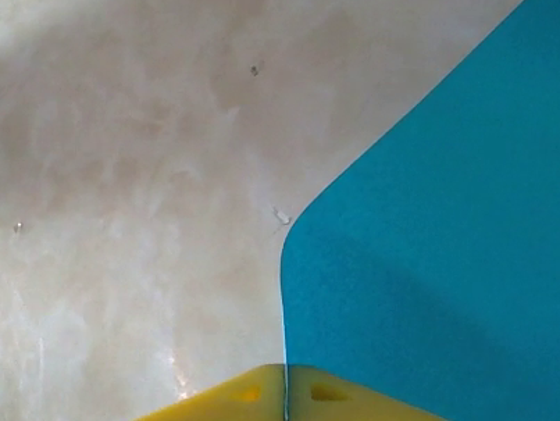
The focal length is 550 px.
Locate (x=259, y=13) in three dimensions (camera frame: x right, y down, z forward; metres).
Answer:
(-0.008, -0.073, 0.199)

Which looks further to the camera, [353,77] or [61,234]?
[61,234]

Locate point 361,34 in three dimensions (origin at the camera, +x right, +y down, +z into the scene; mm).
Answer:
(27, -58, 178)

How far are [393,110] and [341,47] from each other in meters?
0.032

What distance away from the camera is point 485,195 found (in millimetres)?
136

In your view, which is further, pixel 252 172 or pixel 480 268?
pixel 252 172

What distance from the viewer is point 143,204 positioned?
18.7 centimetres

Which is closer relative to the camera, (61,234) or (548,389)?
(548,389)

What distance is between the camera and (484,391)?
12.3 cm

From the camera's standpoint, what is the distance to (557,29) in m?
0.140

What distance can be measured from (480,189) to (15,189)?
17.2 centimetres

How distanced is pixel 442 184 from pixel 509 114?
0.025 meters

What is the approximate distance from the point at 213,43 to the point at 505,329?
0.140m

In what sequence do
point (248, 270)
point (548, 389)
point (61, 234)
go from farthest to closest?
1. point (61, 234)
2. point (248, 270)
3. point (548, 389)

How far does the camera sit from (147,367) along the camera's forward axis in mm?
165

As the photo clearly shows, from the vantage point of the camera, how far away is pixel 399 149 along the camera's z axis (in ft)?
0.504

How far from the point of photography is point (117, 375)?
6.61 inches

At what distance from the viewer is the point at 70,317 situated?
182 mm

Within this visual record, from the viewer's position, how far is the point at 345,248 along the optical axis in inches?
5.88

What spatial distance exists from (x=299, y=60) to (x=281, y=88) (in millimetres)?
12

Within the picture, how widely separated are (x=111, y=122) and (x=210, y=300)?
3.36 inches

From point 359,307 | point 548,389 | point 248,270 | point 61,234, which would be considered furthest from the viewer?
point 61,234

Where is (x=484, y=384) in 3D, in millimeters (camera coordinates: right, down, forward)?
(46, 39, 123)
